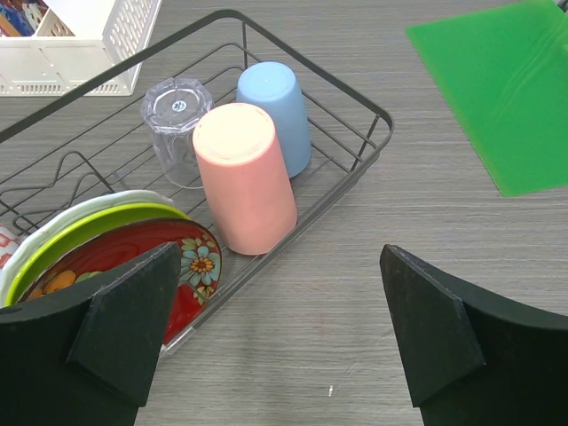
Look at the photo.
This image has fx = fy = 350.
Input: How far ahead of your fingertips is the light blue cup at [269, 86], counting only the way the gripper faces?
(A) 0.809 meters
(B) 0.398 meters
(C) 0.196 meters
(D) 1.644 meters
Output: C
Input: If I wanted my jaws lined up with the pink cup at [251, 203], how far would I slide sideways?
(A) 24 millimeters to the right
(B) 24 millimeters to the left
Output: B
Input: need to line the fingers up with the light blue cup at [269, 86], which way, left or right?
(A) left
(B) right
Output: A
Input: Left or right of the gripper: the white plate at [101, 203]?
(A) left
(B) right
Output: A
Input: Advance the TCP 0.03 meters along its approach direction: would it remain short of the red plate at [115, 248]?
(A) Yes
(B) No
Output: A
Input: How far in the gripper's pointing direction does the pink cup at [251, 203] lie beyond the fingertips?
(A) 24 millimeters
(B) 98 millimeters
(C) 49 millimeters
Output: B
